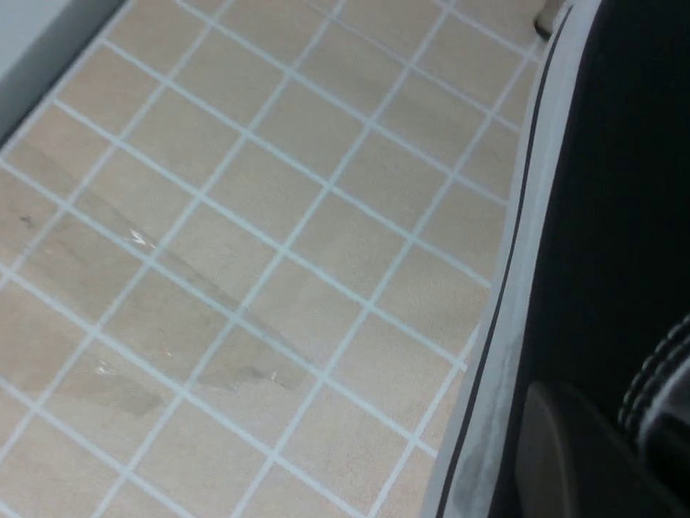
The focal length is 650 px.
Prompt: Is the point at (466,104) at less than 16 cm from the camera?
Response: No.

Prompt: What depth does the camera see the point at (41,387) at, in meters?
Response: 0.278 m.

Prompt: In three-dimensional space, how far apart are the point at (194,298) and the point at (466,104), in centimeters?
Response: 16.4 cm.

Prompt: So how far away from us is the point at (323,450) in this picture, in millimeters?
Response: 279 mm.

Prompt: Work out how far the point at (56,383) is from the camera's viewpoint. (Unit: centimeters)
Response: 27.9 cm.

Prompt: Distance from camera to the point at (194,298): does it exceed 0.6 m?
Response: No.

